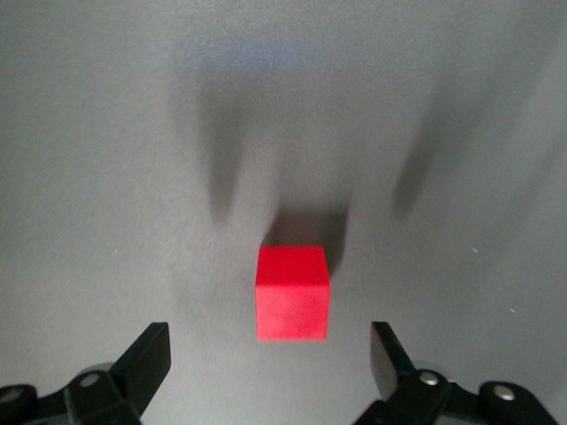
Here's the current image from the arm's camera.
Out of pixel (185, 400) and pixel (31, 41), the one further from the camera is pixel (185, 400).
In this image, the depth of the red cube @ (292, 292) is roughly 6 inches.
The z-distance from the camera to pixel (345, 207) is 7 inches.
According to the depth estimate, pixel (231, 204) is 7 inches from the camera.
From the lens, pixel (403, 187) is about 7 inches away.
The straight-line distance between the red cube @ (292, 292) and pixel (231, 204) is 2 inches.
